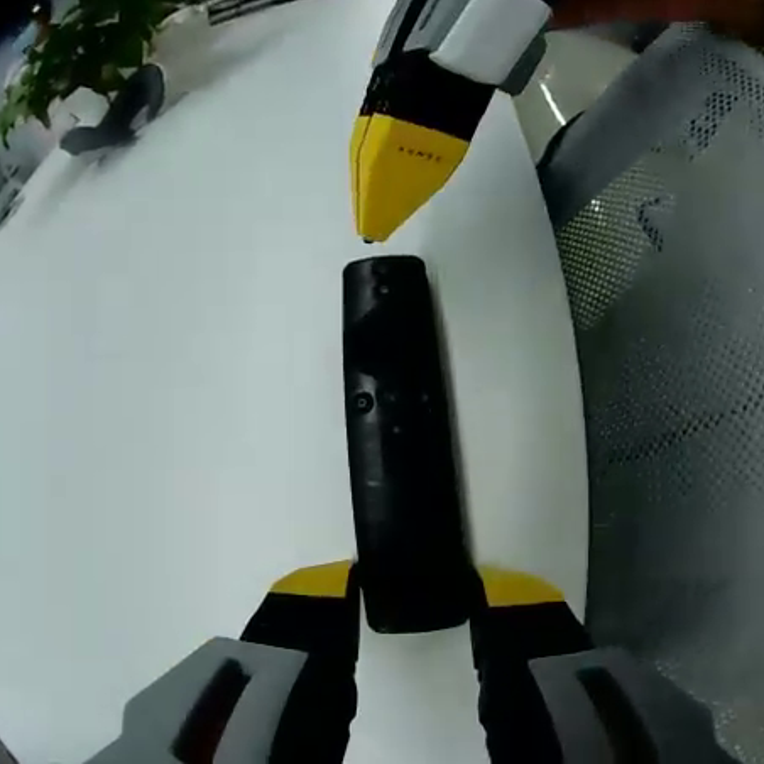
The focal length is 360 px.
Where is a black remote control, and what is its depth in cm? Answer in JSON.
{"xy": [414, 568], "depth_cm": 10.4}
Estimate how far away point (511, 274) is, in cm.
16.0
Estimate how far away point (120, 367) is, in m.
0.154
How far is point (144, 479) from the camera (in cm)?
13.5
